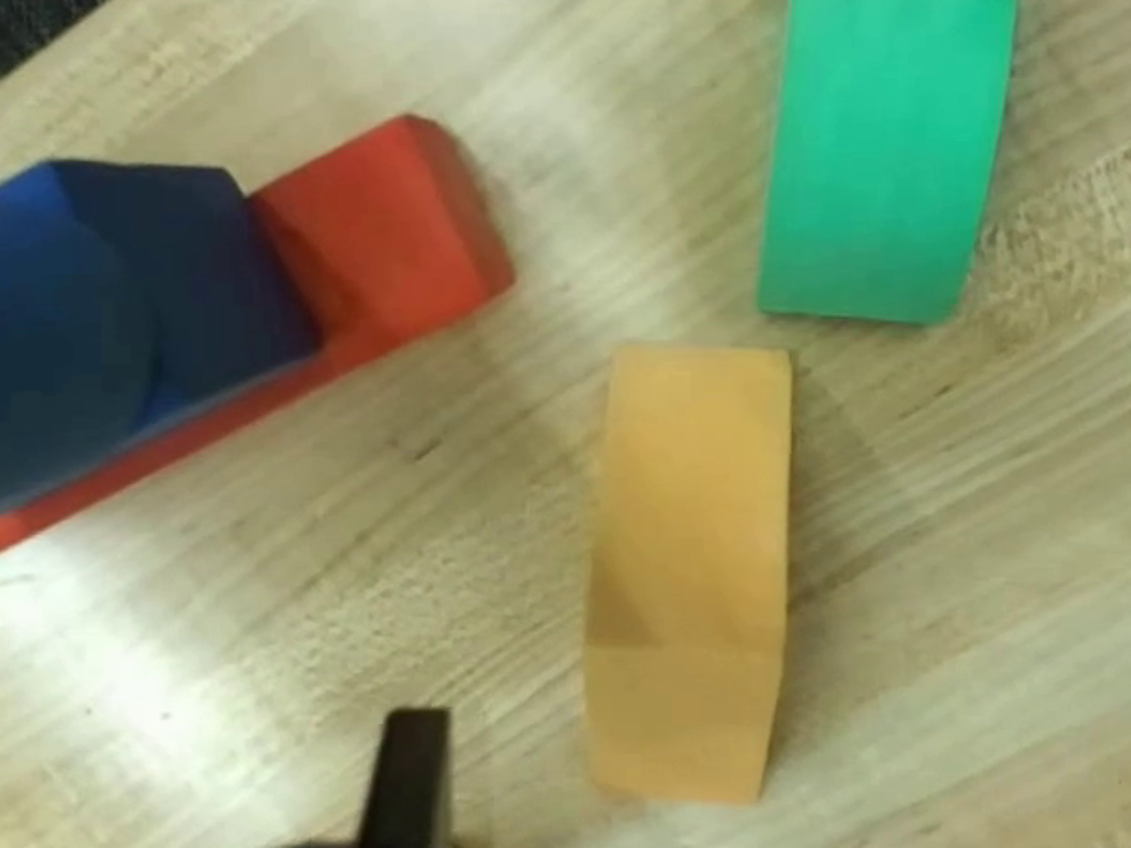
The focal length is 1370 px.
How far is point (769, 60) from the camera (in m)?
0.272
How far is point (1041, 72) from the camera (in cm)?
26.8
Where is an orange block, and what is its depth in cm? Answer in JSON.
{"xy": [685, 571], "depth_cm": 26.0}
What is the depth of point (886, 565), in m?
0.300
